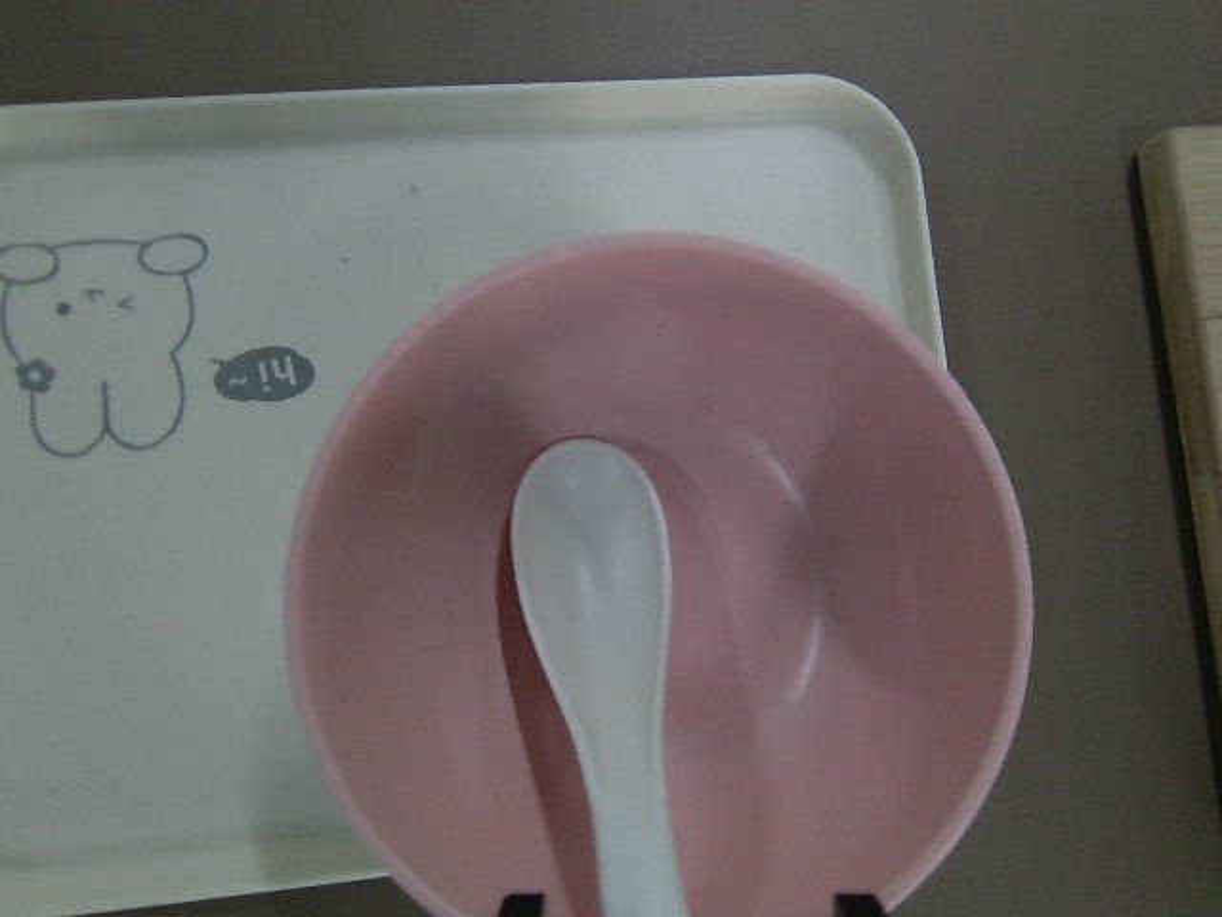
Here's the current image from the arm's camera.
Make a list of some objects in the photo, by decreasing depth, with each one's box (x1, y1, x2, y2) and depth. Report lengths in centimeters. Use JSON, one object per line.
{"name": "white tray", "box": [0, 76, 943, 917], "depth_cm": 25.6}
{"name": "pink bowl", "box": [286, 235, 1033, 917], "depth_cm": 21.7}
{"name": "white spoon", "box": [512, 439, 687, 917], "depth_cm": 21.0}

